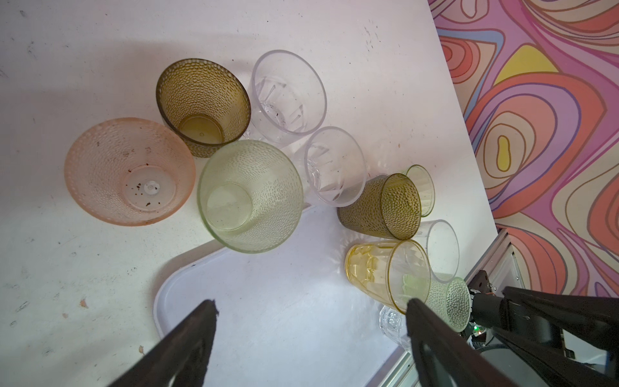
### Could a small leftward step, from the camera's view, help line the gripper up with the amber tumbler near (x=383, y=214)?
no

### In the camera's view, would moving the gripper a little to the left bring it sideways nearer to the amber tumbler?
no

